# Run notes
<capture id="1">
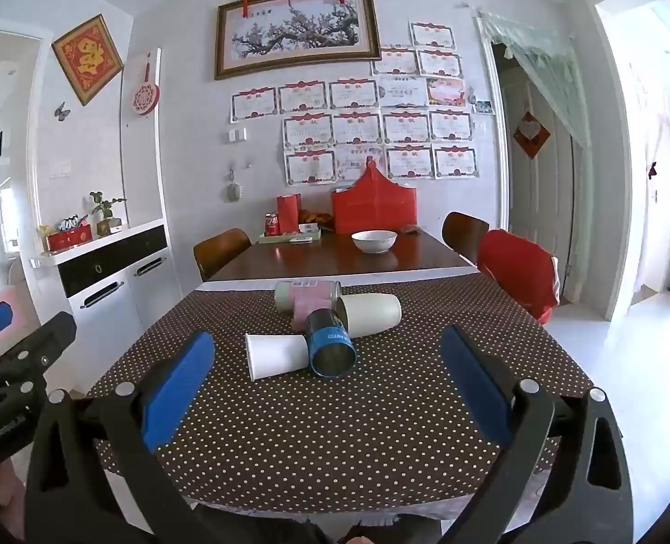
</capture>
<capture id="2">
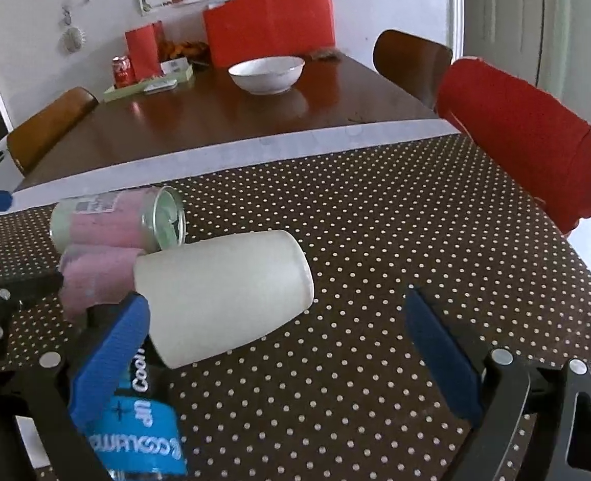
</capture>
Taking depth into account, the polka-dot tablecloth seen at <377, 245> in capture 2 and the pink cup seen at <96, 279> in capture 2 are 0.24 metres apart.
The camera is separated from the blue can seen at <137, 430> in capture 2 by 0.13 metres.
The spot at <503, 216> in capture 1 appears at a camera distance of 1.53 metres.
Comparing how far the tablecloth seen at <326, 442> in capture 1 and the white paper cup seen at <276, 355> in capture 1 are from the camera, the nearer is the tablecloth.
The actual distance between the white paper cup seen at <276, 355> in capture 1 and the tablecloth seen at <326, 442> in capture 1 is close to 0.15 metres.
